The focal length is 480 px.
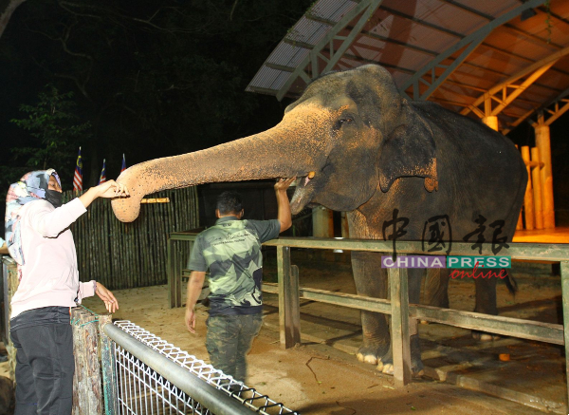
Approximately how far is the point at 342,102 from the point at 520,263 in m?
5.92

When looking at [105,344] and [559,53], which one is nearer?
[105,344]

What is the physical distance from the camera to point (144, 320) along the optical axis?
659 cm

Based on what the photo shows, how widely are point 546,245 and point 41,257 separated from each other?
9.42ft

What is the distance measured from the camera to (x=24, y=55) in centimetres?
1620

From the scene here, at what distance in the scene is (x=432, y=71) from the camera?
31.1ft

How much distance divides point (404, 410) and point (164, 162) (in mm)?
2213

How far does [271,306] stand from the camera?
22.9 feet

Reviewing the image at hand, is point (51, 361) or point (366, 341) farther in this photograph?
point (366, 341)

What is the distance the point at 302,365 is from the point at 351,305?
0.74 meters

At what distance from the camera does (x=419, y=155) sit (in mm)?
3865

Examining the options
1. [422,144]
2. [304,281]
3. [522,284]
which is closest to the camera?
[422,144]

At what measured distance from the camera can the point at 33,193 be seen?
9.36 feet

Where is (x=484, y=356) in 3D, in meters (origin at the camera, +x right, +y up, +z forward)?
(1.77, -1.32, 4.27)

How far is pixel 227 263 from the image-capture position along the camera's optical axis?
10.3ft

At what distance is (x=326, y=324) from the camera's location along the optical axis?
5.79 meters

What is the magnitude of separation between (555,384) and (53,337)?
135 inches

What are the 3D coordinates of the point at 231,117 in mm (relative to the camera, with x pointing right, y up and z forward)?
(-1705, 2918, 15609)

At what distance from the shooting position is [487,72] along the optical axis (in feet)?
34.7

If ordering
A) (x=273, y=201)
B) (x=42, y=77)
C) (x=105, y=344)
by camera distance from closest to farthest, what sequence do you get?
1. (x=105, y=344)
2. (x=273, y=201)
3. (x=42, y=77)

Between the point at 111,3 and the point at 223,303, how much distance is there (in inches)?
606

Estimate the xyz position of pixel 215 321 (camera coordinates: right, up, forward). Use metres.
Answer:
(-0.45, -0.74, 3.15)
